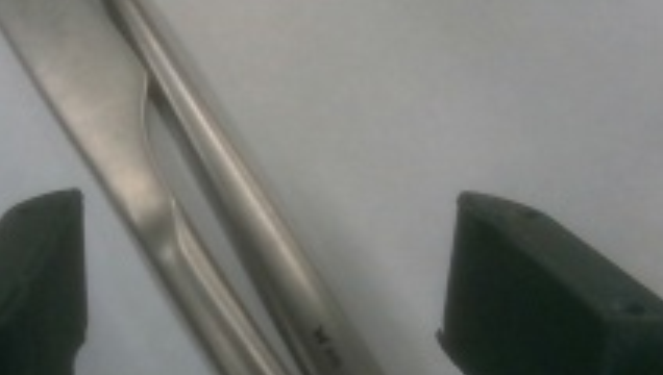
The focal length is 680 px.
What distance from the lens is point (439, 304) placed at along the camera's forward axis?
141mm

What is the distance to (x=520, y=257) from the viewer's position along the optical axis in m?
0.086

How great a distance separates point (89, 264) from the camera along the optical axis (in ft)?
0.443

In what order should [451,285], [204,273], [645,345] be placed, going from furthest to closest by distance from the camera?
[204,273]
[451,285]
[645,345]

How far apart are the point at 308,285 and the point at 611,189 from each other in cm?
6.4

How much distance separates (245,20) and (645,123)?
3.31 inches

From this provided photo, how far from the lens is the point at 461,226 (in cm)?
9.9

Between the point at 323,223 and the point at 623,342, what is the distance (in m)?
0.076

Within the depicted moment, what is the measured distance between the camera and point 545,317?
8.1 cm

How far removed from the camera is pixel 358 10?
0.148 metres

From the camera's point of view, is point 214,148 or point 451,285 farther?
point 214,148

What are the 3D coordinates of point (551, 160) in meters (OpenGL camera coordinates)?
(0.043, 0.005, -0.148)

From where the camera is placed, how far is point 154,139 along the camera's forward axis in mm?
140

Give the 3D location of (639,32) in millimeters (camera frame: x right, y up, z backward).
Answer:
(62, 32, -153)

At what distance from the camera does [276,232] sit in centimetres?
14.0

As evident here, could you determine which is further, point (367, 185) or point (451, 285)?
point (367, 185)

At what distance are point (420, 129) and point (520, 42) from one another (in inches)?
1.09

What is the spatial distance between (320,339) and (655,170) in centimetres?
7.5

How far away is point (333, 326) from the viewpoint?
0.452 feet

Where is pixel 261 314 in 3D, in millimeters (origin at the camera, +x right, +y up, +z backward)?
(-15, -26, -138)

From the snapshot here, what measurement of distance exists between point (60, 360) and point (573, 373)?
0.060 m

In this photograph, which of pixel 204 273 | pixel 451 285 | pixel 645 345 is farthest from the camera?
pixel 204 273
